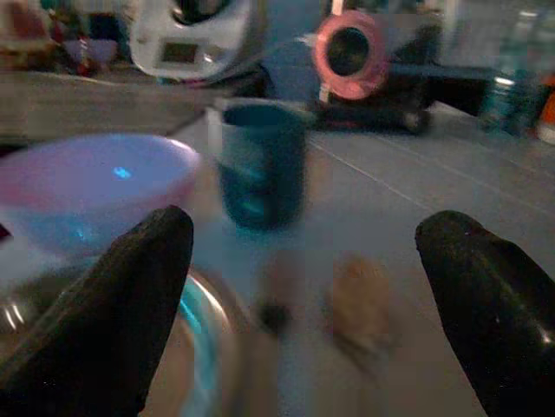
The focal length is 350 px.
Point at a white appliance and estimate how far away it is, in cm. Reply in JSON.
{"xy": [214, 47], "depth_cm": 72.4}
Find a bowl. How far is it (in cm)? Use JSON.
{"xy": [85, 212], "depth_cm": 18.6}
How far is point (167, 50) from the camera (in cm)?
75.4
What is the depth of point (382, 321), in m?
0.193
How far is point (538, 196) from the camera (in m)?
0.346
